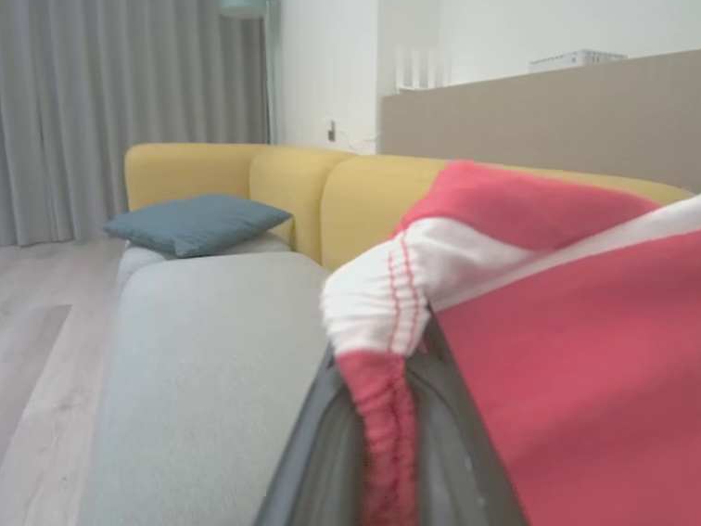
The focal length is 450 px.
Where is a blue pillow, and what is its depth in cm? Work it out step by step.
Location: (184, 228)
Opposite edges: (128, 239), (282, 211)
Size in pixels = √((282 − 128)² + (239 − 211)²) = 157 px
Actual size ≈ 52.5 cm
Depth = focal length × actual size / size in pixels = 450 × 52.5 / 157 = 150.5 cm
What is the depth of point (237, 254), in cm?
151.7
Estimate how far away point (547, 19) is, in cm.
133.3
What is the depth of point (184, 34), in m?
3.124
